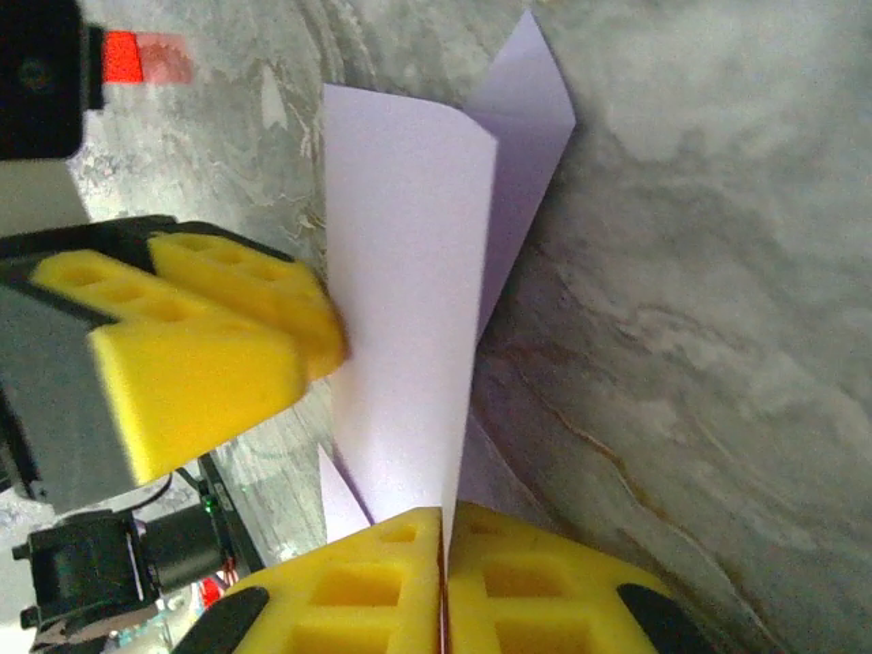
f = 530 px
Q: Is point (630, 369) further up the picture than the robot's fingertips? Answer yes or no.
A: Yes
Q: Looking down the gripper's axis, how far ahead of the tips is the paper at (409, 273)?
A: 0.025 m
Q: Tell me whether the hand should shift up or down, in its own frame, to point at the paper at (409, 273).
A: Up
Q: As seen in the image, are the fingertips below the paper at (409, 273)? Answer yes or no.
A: Yes
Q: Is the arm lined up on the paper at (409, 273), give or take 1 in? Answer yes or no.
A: No
